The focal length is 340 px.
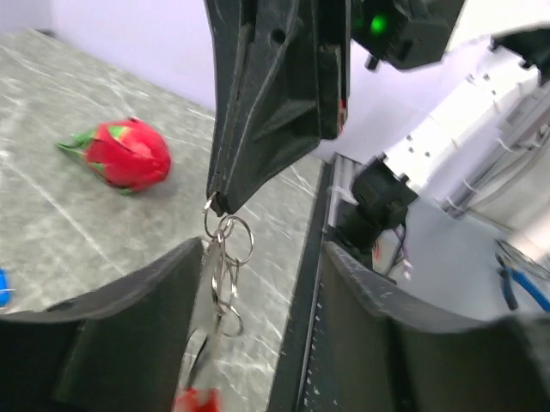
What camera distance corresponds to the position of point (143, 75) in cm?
78.3

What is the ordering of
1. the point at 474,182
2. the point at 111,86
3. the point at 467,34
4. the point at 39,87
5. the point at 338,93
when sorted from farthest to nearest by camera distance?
1. the point at 474,182
2. the point at 111,86
3. the point at 39,87
4. the point at 467,34
5. the point at 338,93

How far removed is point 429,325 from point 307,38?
146mm

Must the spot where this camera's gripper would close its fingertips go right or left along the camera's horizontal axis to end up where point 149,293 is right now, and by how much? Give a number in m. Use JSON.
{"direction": "left", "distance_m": 0.027}

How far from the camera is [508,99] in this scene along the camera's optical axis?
1.328 feet

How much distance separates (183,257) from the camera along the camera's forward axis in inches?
4.75

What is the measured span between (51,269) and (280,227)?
0.309 meters

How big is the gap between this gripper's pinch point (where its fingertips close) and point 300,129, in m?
0.077

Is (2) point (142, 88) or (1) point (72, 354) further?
(2) point (142, 88)

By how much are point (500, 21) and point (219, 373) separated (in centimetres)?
42.8

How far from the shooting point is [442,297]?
0.548 m

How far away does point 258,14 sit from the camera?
0.150 meters

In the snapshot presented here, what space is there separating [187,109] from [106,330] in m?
0.701

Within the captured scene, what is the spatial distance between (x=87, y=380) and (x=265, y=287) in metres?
0.384

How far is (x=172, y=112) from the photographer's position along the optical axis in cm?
67.8

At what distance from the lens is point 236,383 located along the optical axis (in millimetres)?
338

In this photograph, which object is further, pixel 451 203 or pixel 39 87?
pixel 451 203

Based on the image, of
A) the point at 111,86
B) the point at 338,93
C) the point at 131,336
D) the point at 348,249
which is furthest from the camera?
the point at 111,86

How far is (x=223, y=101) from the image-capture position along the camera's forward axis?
154 millimetres

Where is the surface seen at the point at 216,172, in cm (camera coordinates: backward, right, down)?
(-14.8, -2.5, -1.5)

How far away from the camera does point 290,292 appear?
0.449 meters

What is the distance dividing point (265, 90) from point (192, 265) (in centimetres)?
8.1

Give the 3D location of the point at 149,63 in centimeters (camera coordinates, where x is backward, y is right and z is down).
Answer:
(-76.4, -28.4, -33.2)

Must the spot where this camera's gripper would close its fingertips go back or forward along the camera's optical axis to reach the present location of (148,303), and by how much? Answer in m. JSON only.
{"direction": "back", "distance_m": 0.061}

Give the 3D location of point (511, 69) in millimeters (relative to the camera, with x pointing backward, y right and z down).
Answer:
(-397, 284, -166)

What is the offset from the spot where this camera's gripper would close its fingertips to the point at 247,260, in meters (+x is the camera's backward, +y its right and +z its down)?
(-0.295, -0.029, 0.051)

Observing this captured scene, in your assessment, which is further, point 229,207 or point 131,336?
point 229,207
